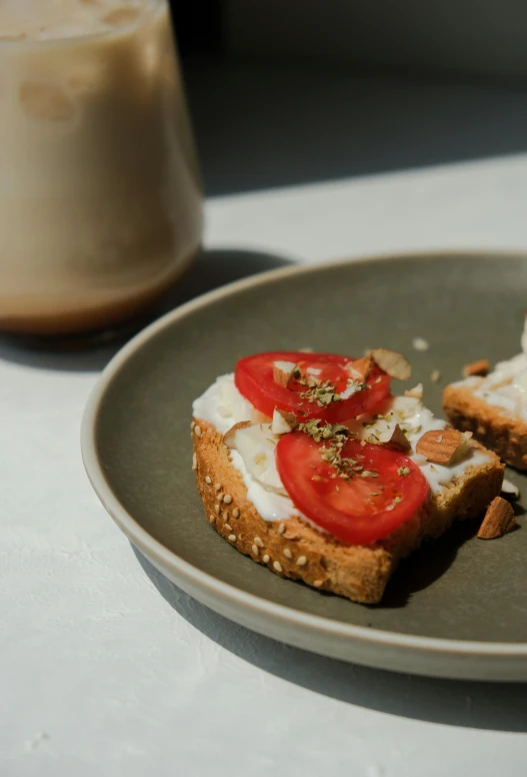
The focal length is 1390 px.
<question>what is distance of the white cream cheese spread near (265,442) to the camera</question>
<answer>0.423 meters</answer>
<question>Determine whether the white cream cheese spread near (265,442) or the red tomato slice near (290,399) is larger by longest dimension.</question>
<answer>the white cream cheese spread</answer>
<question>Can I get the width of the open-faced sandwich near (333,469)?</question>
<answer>0.091 meters</answer>
